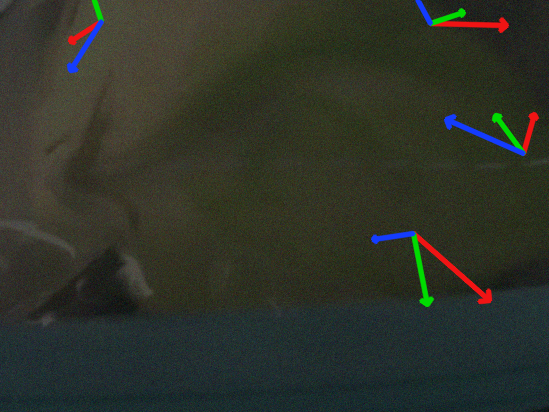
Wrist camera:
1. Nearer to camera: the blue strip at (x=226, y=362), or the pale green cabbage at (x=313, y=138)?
the blue strip
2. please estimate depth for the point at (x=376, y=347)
8.8cm
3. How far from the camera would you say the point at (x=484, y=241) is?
10.1cm
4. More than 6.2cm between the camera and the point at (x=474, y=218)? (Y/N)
Y
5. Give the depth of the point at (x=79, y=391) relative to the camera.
8.6cm
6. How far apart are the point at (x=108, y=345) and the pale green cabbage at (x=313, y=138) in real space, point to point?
3.6cm
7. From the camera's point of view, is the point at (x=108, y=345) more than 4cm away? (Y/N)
Y
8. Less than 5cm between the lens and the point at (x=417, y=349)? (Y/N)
N
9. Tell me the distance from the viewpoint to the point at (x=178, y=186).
10.6cm
